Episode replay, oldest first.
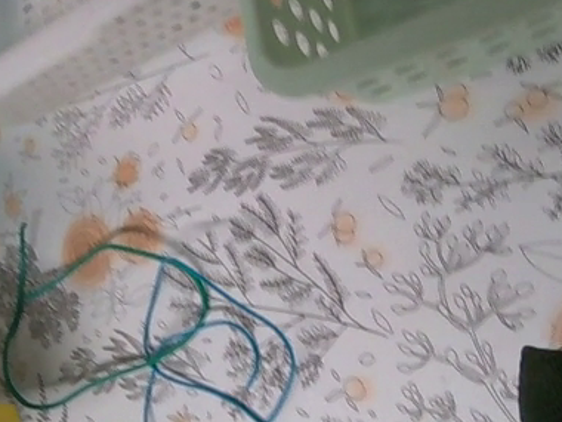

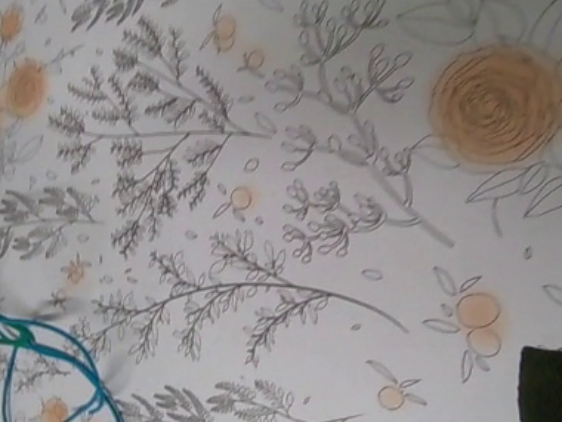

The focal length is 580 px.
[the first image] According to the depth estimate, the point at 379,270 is 0.247 metres from the camera.
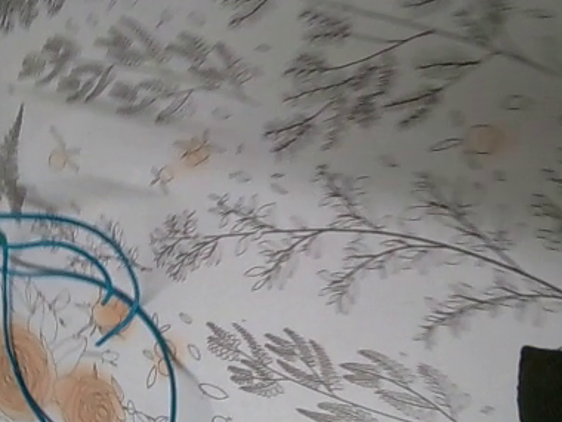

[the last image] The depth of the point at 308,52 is 0.191 metres.
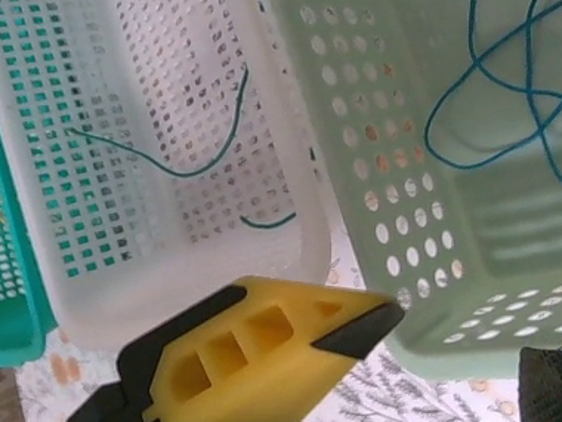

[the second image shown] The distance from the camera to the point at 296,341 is 0.218 metres.
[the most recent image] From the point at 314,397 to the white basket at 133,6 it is 0.373 metres.
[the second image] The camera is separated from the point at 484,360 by 0.190 metres.
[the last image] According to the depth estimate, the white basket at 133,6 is 0.443 metres from the camera.
